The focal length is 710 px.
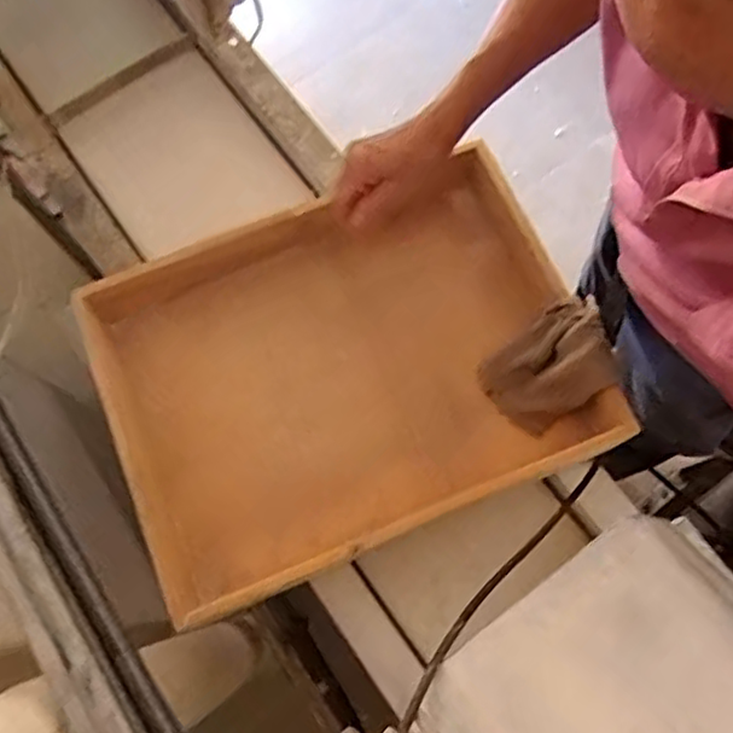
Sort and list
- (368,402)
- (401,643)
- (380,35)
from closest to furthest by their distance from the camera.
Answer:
(401,643), (368,402), (380,35)

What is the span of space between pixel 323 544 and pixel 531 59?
54.6cm

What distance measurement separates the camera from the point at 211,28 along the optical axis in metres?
0.976

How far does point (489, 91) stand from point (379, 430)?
400 mm

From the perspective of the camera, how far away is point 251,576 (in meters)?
0.788

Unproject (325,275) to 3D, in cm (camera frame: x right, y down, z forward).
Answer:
(-5.1, -11.3, 87.9)

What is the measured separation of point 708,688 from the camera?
54.9 cm

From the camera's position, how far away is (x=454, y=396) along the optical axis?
2.852ft

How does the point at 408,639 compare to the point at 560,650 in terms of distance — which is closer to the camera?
the point at 560,650

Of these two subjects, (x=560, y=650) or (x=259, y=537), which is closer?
(x=560, y=650)

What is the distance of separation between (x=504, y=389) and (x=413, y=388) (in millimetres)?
111

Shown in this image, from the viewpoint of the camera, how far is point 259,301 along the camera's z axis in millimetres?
867

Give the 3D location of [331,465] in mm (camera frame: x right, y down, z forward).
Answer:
(-42, 118, 840)

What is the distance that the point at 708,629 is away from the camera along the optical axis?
0.568 metres

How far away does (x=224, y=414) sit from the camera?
83.5cm

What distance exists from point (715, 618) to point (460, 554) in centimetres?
31.5

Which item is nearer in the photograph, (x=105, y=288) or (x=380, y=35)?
(x=105, y=288)

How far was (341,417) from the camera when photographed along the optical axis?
859mm

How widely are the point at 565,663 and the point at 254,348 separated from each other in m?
0.485

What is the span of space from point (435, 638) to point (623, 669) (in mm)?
258

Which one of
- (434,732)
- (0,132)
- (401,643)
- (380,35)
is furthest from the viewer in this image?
(380,35)

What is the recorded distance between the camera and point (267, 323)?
33.84 inches

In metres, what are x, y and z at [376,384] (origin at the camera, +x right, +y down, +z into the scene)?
(0.012, 0.022, 0.871)
